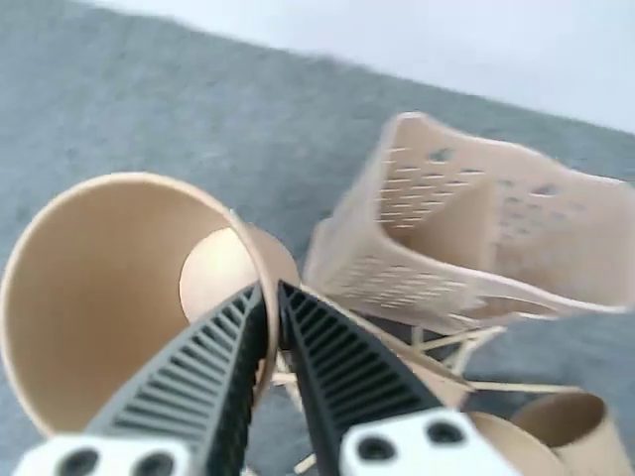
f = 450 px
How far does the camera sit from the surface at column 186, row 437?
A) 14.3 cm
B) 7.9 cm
B
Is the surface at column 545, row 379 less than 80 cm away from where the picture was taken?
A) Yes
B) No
A
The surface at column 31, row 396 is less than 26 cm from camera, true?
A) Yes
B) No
A
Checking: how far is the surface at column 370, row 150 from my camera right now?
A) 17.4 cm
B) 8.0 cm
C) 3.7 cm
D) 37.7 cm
D
